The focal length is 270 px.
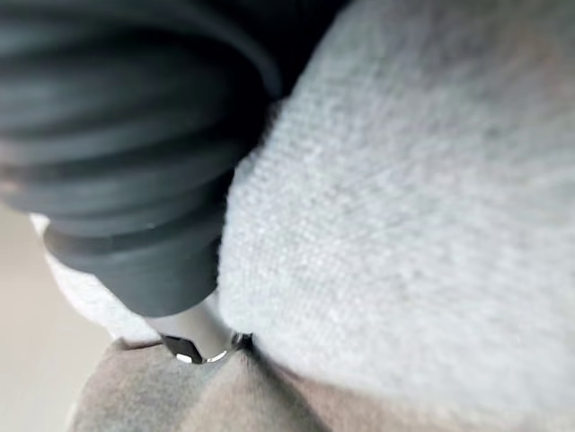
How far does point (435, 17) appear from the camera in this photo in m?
0.04

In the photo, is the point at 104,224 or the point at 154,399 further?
the point at 154,399

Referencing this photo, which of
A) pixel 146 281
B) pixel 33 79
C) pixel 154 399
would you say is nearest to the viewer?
pixel 33 79

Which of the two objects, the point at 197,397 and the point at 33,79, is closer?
the point at 33,79

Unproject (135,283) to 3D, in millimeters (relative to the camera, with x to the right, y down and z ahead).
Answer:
(-33, 13, 61)

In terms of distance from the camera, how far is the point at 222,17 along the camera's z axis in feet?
0.14

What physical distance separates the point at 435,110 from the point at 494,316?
3.3cm

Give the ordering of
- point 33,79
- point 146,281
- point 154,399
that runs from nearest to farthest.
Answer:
point 33,79 < point 146,281 < point 154,399

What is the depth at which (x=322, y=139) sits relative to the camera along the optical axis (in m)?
0.05

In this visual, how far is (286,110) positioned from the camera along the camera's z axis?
5.6 cm

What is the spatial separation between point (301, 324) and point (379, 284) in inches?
0.89

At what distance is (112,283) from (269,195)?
4.0 centimetres

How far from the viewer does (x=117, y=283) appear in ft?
0.20

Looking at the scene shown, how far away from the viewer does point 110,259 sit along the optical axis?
0.06 meters

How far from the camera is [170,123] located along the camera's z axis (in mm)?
46

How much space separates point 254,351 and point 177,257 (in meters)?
0.04

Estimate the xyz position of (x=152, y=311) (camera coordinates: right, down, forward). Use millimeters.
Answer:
(-32, 21, 68)

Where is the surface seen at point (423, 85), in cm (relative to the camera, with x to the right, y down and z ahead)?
(2.2, -2.2, 4.2)

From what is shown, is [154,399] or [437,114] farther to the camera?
[154,399]

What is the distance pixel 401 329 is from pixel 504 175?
0.104ft

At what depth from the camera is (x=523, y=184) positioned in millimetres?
38

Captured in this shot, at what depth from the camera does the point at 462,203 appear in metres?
0.04

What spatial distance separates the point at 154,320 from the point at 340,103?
0.226 ft
